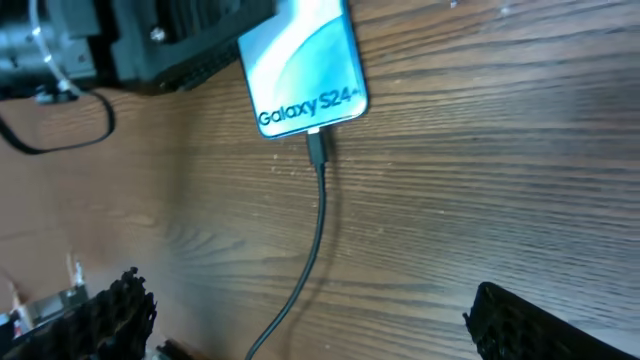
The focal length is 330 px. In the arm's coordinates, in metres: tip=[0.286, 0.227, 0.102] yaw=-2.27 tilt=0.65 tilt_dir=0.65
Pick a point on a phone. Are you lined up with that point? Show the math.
Phone: pixel (299, 69)
Where the gripper would land if lowered vertically: (438, 195)
Gap right in the image ≈ -0.090 m
Gap up in the image ≈ 0.067 m
Image right, in the arm's axes = (cos(yaw), sin(yaw)) = (cos(-2.27), sin(-2.27)) = (-0.644, -0.765)
Image up, in the arm's axes = (-sin(yaw), cos(yaw)) = (0.765, -0.644)
Move = gap right × image right + gap up × image up = -0.090 × (-0.644, -0.765) + 0.067 × (0.765, -0.644) = (0.109, 0.026) m
Target = tip + move = (0.286, 0.227) + (0.109, 0.026) = (0.395, 0.253) m
Distance to move = √(0.109² + 0.026²) = 0.112 m
Lined up (within 0.02 m)? 0.112 ≥ 0.02, so no
